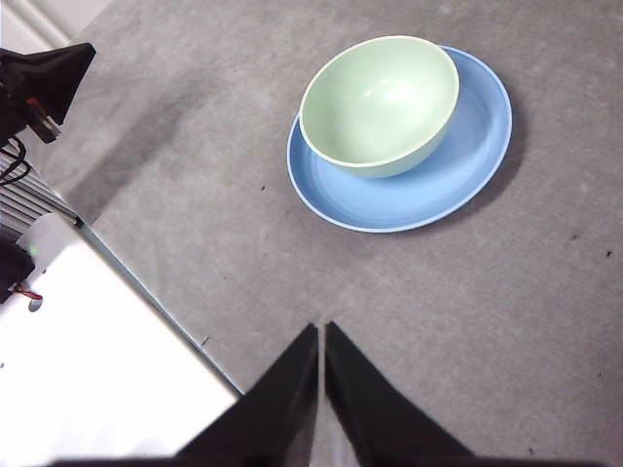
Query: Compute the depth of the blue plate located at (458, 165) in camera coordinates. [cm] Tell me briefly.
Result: Looks like 37.9 cm.
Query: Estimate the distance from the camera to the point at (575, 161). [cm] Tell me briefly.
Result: Maybe 35.0 cm.
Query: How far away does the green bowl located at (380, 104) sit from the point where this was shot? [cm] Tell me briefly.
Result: Close to 41.8 cm.
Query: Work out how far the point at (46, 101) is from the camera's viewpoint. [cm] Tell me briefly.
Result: Close to 40.3 cm.
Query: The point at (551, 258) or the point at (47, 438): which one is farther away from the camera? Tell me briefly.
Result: The point at (47, 438), it's more distant.
